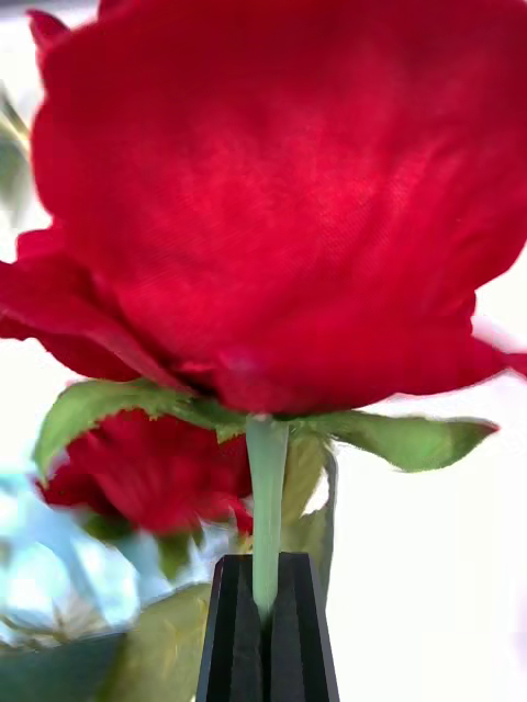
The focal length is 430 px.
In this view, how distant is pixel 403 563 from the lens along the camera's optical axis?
0.187 metres

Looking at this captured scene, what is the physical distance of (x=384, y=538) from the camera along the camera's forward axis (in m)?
0.189

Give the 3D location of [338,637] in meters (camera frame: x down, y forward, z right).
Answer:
(0.124, 0.185, 0.035)

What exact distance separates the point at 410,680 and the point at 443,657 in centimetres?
1.7

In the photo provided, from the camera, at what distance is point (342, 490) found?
0.623 ft

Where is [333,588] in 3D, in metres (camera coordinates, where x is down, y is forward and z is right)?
(0.104, 0.189, 0.033)

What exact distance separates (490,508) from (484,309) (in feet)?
0.291

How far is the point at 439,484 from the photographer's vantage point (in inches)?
7.47

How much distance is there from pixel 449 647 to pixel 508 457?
0.084 meters

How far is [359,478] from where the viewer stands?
193mm

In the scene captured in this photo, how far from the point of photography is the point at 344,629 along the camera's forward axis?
0.609 feet

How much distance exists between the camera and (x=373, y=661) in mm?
182

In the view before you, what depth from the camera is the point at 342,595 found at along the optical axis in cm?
18.8

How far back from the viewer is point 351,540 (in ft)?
0.626

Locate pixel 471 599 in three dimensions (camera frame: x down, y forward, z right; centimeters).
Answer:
(10.5, 18.2, 9.1)

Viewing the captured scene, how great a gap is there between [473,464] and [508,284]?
3.33 inches

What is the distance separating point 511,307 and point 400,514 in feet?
0.353

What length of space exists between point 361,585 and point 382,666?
1.31 inches
